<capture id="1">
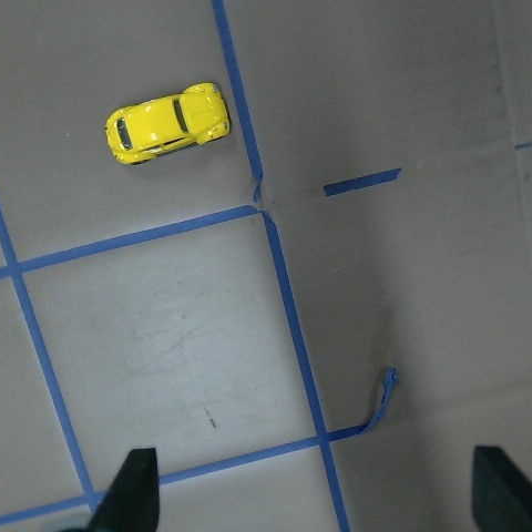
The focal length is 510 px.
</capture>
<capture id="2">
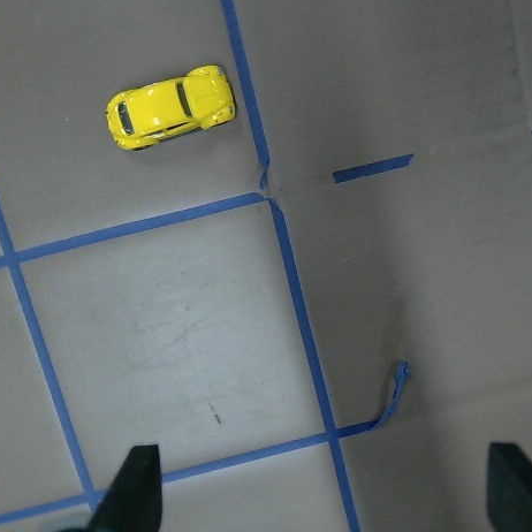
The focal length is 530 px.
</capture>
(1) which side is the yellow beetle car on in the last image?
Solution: left
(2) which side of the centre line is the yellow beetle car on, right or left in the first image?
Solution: left
